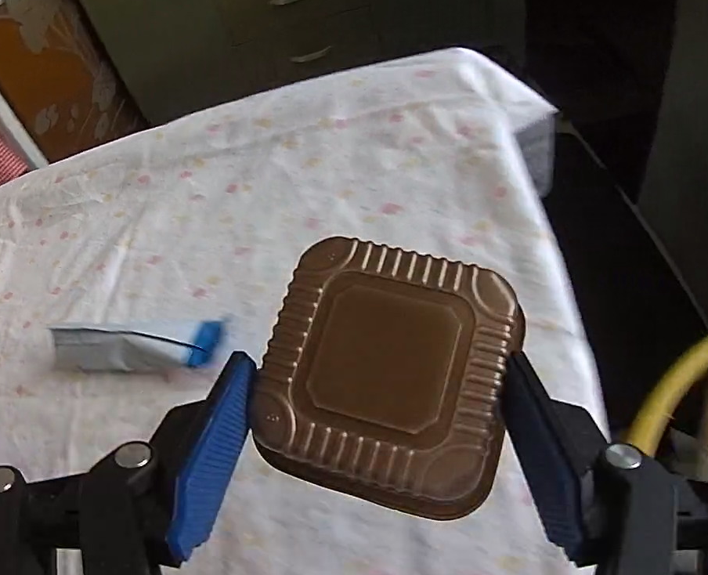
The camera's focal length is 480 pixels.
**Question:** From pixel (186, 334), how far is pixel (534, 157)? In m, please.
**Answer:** ~0.385 m

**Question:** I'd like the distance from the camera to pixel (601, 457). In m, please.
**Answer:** ~0.072 m

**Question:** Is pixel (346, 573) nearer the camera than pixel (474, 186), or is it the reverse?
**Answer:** pixel (346, 573)

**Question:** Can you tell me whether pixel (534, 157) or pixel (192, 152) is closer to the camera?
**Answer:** pixel (192, 152)

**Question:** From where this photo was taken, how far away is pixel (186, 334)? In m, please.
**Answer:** ~0.262 m

